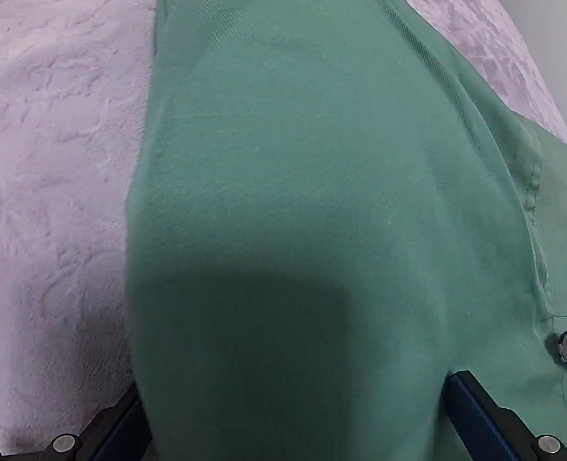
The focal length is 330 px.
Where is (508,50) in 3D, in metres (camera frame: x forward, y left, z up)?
(0.270, -0.244, 0.215)

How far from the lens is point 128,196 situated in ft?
0.33

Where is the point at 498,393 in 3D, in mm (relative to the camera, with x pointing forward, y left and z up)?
(110, -95, -69)

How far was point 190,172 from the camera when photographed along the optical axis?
82mm

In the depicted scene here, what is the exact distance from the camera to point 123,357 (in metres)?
0.09

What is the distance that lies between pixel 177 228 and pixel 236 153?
2.4cm

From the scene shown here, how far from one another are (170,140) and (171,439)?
0.262ft

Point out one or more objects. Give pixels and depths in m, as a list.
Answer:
- green garment (319,189): 0.087 m

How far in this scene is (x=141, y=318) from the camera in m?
0.08

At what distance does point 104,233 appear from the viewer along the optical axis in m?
0.10

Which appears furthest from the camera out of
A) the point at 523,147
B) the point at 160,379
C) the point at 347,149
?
the point at 523,147

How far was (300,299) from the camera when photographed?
0.08 metres

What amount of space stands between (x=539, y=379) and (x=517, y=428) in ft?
0.29

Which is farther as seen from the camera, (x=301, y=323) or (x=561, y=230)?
(x=561, y=230)

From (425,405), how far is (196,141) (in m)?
0.11

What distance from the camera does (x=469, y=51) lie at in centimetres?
23.9

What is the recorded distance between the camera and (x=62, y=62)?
0.10m

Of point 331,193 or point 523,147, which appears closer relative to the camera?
point 331,193
